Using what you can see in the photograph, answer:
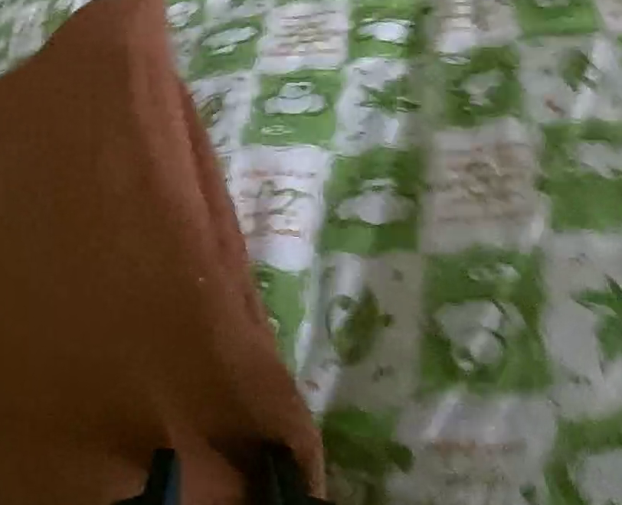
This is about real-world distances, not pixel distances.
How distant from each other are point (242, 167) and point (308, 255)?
4.9 cm

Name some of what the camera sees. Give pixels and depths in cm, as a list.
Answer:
- bedspread (533, 221): 13.2 cm

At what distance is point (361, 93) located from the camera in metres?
0.192

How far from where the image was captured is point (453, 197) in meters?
0.151

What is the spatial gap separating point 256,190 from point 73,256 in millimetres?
73

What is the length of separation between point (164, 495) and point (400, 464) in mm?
63

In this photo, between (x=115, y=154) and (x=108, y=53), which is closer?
(x=115, y=154)

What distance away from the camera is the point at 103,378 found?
12.7 centimetres

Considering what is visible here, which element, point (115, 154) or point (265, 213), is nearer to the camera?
point (115, 154)

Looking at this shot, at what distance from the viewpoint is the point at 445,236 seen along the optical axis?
0.478ft

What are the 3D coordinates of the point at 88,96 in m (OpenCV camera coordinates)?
(-0.086, -0.067, 0.170)

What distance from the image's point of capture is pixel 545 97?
0.497 feet

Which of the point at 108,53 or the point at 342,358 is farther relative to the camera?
the point at 108,53

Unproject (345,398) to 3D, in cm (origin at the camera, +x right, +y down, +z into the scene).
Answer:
(1.1, 4.3, 13.6)

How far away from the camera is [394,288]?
0.481 ft

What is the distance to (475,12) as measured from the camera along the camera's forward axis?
18.4cm

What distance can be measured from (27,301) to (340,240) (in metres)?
0.113

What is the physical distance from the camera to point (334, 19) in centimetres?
21.3
